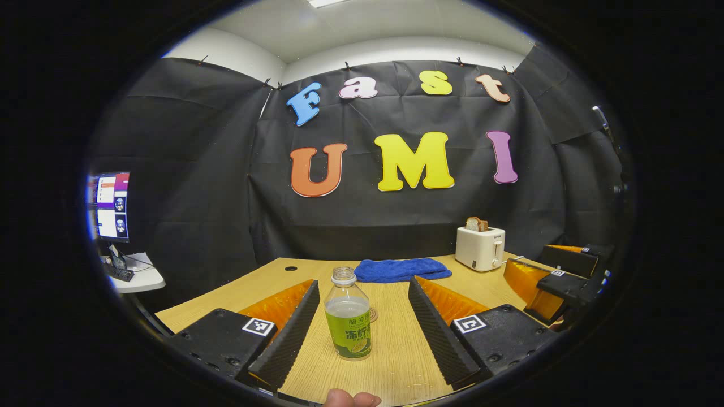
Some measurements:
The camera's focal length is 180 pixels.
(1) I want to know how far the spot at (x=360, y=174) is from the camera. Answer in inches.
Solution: 31 inches
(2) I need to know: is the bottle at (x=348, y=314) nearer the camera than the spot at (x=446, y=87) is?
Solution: yes
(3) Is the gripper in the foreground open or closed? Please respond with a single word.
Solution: Open
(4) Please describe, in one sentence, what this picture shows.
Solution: A fisheye view shows a gripper with orange and black jaws around a green-labelled bottle on a wooden table, with a blue cloth, a white toaster and colourful letters on a black backdrop behind it.
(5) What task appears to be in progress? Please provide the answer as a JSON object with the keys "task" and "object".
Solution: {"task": "positioning the gripper to grasp an object", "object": "bottle with a green label"}
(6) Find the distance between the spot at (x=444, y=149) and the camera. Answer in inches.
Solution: 28 inches
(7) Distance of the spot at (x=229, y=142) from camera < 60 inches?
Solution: yes
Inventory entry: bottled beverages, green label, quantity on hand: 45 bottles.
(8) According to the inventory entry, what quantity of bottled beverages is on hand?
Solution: The quantity on hand is 45 bottles.
